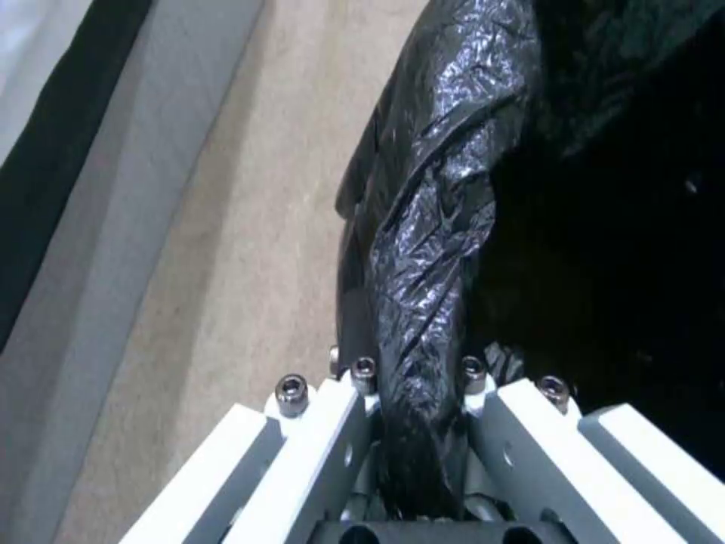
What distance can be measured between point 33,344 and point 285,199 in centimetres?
32.3

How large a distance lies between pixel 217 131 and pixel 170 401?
35.5cm

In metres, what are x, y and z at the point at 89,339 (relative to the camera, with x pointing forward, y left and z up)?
(0.452, 0.340, -0.059)

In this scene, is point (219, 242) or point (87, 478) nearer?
point (87, 478)

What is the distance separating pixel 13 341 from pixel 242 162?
343 mm

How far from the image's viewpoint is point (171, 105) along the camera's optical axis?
54.2cm

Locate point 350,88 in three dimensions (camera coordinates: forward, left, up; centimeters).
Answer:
(63.1, 2.5, 24.0)

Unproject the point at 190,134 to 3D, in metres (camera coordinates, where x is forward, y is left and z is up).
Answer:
(0.597, 0.284, 0.173)

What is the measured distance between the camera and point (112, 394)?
487mm

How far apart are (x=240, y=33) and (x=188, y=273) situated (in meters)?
0.371

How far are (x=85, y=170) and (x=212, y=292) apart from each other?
0.602 ft

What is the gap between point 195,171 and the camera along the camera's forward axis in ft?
2.029

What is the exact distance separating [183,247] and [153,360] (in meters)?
0.136

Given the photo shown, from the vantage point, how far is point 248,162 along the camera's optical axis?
60.7 cm

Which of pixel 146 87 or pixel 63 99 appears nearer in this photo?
pixel 63 99

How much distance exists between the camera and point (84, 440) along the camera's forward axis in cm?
45.6

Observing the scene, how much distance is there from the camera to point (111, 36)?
0.367 metres

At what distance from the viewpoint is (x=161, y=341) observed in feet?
1.665

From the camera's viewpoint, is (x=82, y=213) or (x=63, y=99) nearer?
(x=63, y=99)

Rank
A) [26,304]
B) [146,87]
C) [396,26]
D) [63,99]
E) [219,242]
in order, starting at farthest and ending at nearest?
[396,26]
[219,242]
[146,87]
[26,304]
[63,99]

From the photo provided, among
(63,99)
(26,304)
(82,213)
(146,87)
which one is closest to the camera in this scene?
(63,99)

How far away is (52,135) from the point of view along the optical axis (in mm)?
313

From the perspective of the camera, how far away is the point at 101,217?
44.7 cm
